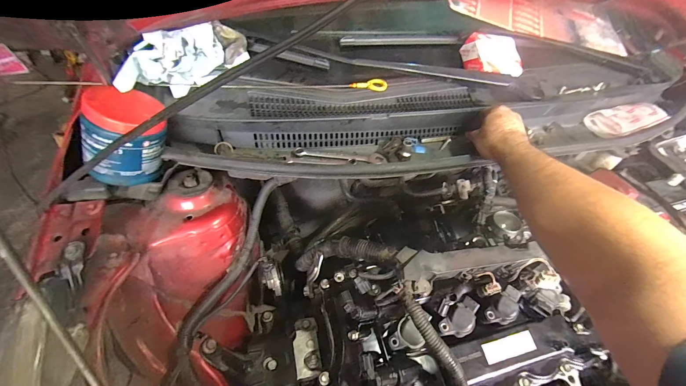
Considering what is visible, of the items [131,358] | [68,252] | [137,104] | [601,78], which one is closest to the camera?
[68,252]

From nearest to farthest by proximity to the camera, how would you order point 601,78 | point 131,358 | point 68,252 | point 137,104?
point 68,252, point 137,104, point 131,358, point 601,78

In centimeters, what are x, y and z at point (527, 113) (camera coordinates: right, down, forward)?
(39.7, -17.2, 63.8)

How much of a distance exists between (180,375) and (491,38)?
2.639 feet

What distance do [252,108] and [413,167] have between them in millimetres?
293

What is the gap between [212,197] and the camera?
20.05 inches

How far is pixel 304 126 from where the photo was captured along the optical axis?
49.1 cm

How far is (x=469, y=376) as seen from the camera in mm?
407

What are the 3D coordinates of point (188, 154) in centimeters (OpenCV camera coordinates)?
(-22.7, -5.7, 43.6)

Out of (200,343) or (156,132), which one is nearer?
(156,132)

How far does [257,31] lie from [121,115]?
0.28 metres

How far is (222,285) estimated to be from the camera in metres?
0.51

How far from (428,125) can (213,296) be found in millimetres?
485

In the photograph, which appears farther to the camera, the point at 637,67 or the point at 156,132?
the point at 637,67

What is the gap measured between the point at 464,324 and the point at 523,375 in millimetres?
130

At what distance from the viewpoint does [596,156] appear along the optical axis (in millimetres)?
735

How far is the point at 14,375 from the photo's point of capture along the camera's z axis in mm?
300

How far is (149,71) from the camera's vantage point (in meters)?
0.46

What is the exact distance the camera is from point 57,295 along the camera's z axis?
354 millimetres

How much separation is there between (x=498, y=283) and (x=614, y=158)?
1.696ft

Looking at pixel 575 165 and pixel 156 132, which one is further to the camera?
pixel 575 165

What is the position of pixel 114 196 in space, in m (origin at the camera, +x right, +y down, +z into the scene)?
(-0.337, 0.006, 0.436)

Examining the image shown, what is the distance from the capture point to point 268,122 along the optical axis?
469mm
